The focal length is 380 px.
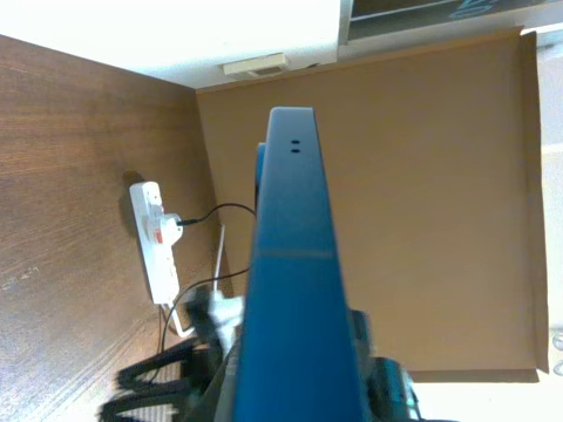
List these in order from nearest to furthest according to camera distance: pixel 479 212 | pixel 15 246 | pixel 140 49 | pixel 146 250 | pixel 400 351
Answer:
pixel 15 246
pixel 140 49
pixel 146 250
pixel 479 212
pixel 400 351

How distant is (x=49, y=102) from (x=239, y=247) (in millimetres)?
650

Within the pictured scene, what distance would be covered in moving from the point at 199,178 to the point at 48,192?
1.618 feet

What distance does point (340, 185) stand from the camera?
0.953 meters

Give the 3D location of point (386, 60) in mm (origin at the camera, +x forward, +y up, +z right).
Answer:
(881, 350, 244)

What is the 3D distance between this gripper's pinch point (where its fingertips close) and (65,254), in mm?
448

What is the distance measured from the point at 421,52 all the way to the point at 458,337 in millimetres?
709

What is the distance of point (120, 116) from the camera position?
616 millimetres

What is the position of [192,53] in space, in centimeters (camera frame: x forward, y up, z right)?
(61.9, 25.7, -14.4)

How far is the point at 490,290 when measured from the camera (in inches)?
36.72

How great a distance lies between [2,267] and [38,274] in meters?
0.043

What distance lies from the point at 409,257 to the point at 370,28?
0.550 metres

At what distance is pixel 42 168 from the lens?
0.441 metres

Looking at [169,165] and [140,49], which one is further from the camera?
[169,165]

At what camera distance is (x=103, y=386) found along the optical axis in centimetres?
49.4

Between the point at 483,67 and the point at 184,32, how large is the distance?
0.677m

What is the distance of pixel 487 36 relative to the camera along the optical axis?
2.740ft

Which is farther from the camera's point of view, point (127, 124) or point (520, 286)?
point (520, 286)

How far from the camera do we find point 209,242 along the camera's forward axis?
3.070 ft

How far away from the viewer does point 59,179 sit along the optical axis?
46.4 centimetres

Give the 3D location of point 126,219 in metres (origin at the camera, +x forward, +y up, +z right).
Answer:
(0.594, -0.014, -0.242)

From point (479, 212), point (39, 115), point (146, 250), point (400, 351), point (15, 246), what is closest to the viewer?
point (15, 246)

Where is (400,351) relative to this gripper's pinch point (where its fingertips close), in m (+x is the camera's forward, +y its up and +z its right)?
(0.914, -0.340, 0.318)

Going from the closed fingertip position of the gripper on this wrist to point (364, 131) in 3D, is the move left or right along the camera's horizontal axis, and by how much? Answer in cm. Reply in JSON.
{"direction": "right", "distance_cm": 20.0}

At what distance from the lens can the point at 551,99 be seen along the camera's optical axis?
1867mm

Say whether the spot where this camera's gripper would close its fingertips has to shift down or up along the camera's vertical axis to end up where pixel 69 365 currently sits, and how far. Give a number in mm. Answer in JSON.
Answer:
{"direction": "down", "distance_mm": 147}

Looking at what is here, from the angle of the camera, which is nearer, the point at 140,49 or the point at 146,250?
the point at 140,49
